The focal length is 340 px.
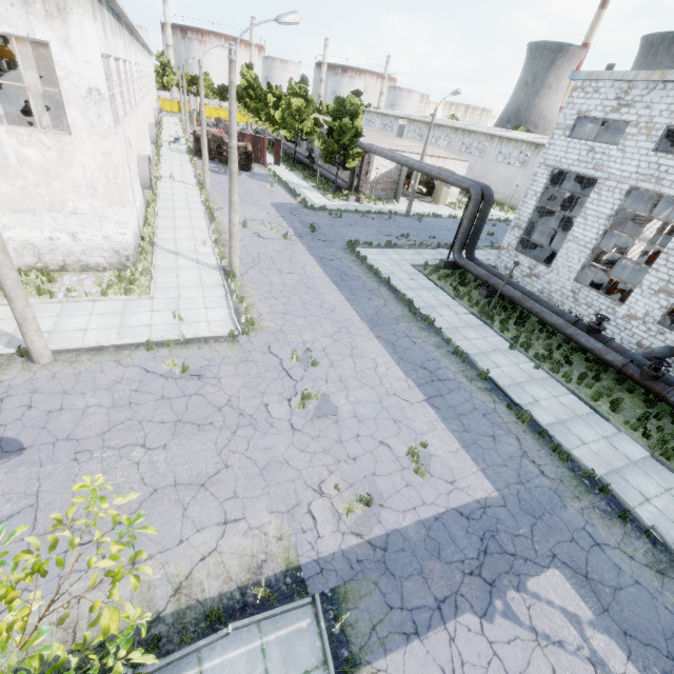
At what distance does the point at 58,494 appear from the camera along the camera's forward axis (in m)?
7.32

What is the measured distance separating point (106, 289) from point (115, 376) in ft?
17.6

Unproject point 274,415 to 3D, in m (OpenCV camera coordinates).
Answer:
(-1.86, 2.33, 10.01)

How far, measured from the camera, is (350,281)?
1864 centimetres

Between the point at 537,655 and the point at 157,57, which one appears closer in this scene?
the point at 537,655

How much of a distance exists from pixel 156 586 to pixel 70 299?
37.3ft

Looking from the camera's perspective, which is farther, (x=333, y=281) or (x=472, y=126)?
(x=472, y=126)

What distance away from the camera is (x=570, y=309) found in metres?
19.6

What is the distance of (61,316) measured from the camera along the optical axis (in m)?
12.2

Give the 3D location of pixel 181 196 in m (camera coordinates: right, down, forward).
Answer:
(-12.26, -11.09, 26.59)

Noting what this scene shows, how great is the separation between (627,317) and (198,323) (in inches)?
807

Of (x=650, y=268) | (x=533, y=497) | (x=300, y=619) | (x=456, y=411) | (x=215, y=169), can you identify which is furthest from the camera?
(x=215, y=169)

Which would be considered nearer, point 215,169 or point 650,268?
point 650,268

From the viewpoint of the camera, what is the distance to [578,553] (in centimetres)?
811

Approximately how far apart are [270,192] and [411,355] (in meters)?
25.4

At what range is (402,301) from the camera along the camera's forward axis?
17.6 meters

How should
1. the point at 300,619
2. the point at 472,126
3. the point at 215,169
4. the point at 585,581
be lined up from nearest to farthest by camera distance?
the point at 300,619
the point at 585,581
the point at 215,169
the point at 472,126

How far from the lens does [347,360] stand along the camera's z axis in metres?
12.8

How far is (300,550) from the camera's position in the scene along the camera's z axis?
23.6 feet

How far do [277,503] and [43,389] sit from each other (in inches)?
294

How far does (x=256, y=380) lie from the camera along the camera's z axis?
11141 millimetres

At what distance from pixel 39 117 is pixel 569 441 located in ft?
81.2

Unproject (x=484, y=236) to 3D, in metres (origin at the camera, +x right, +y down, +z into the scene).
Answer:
(13.86, -9.42, 31.58)
